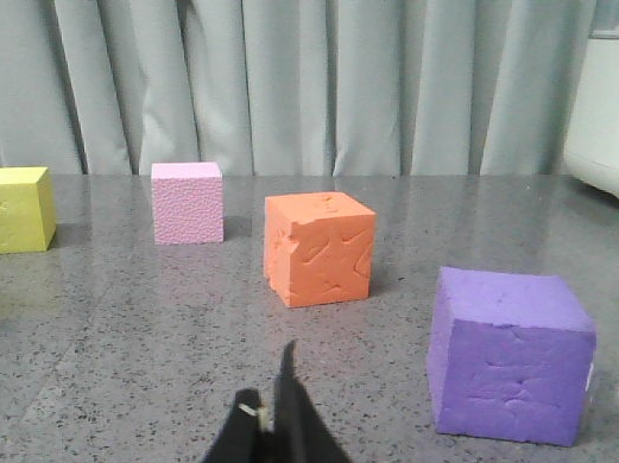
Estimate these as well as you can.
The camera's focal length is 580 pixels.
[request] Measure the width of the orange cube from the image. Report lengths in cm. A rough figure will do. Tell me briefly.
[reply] Just about 8 centimetres.
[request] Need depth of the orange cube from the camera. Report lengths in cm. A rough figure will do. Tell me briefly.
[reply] 38 centimetres from the camera.
